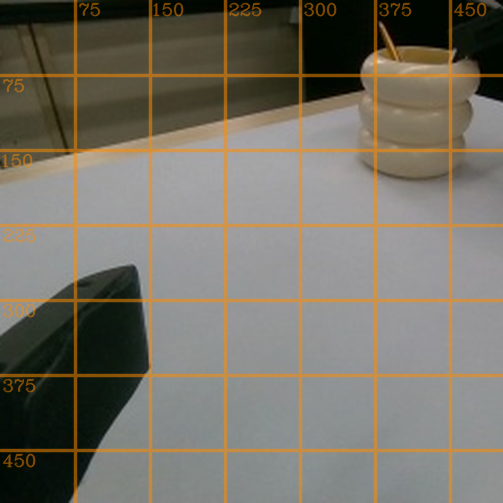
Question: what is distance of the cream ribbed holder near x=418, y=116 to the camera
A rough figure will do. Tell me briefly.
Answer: 15 inches from the camera.

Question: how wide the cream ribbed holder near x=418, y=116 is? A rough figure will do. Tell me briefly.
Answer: About 4 inches across.

